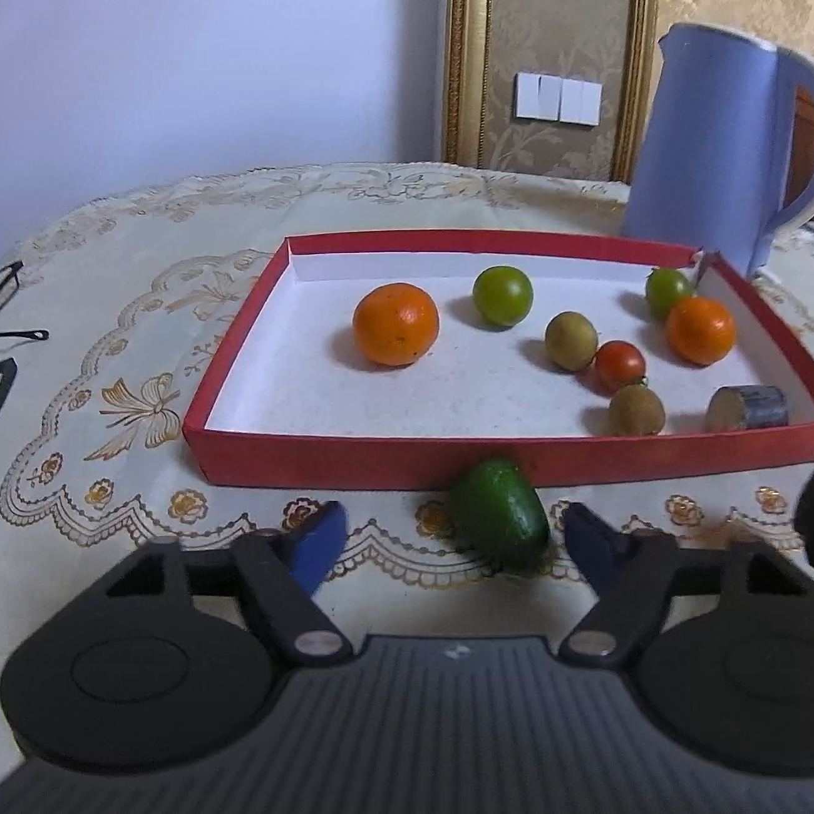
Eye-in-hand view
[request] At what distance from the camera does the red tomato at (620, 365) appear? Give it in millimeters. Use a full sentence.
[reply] The red tomato at (620, 365) appears at a camera distance of 221 millimeters.
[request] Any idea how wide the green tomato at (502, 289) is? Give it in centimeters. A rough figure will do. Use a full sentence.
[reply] To grasp the green tomato at (502, 289), the gripper must open about 3 centimeters.
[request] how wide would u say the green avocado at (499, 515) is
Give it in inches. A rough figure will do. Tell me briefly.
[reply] Measured across, the green avocado at (499, 515) comes to 1 inch.
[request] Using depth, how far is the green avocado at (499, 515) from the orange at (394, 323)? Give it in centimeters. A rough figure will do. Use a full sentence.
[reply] The vector from the green avocado at (499, 515) to the orange at (394, 323) has a length of 11 centimeters.
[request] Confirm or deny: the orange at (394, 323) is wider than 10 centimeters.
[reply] No
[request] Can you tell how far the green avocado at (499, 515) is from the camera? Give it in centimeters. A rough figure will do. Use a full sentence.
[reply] From the viewpoint of this photo, the green avocado at (499, 515) is 15 centimeters away.
